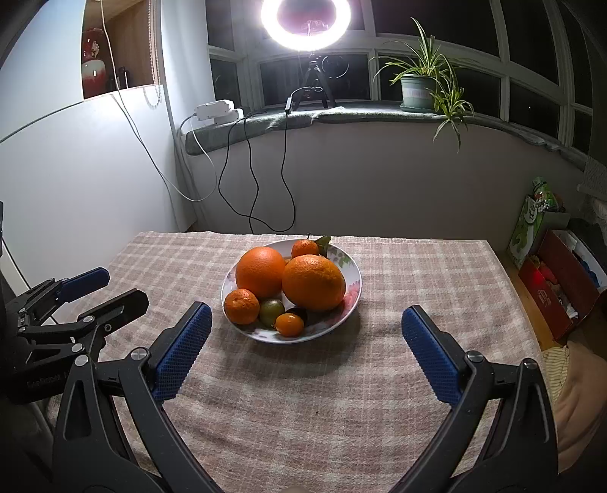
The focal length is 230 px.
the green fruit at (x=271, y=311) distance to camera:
25.1 cm
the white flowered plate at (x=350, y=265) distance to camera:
30.3 cm
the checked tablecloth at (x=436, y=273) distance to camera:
31.1 cm
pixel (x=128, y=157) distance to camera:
47.3 cm
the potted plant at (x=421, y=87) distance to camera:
48.2 cm
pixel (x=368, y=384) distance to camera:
19.5 cm
